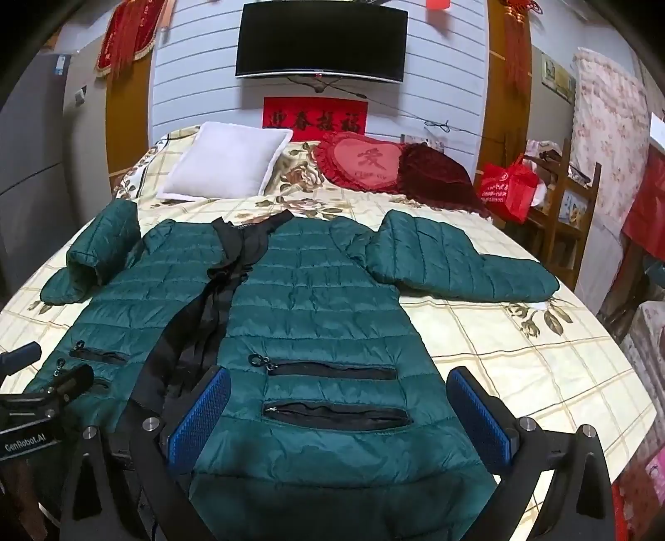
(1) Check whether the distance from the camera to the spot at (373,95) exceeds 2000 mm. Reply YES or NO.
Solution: NO
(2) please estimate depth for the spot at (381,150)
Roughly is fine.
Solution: 1029 mm
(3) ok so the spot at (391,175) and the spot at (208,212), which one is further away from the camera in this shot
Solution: the spot at (391,175)
